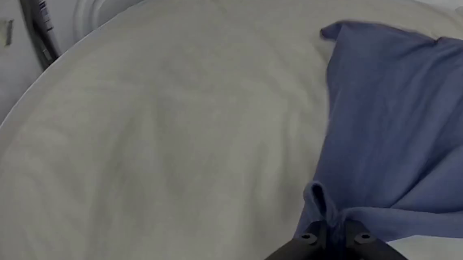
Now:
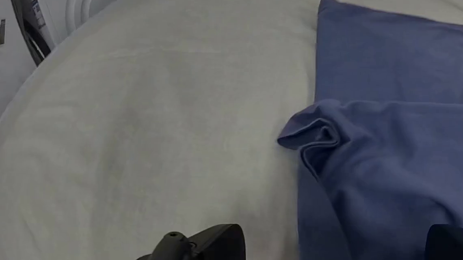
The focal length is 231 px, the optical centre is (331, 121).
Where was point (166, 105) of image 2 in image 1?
[146, 161]
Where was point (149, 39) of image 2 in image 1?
[142, 73]
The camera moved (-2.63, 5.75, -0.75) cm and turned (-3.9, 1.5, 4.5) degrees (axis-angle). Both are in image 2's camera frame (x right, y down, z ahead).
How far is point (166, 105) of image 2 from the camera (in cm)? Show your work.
In image 1: (146, 161)
Lens distortion: too large to triangulate
Depth ≈ 18.5 cm
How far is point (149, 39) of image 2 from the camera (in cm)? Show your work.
In image 1: (142, 73)
Lens distortion: too large to triangulate
Depth ≈ 27.1 cm
